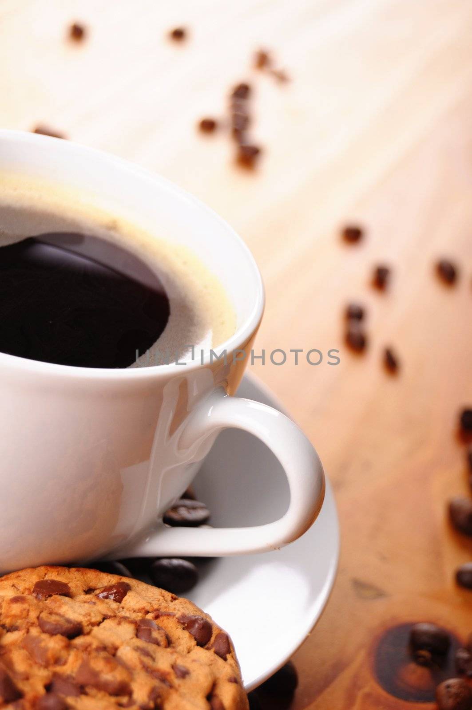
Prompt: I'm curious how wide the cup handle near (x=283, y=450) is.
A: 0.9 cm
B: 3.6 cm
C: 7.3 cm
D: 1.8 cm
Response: B: 3.6 cm

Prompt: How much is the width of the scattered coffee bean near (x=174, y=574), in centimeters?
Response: 0.8 cm

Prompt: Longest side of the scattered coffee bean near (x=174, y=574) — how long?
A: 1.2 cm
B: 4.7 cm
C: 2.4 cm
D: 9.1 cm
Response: A: 1.2 cm

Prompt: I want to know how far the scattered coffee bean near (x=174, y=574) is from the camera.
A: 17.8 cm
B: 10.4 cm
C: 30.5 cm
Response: C: 30.5 cm

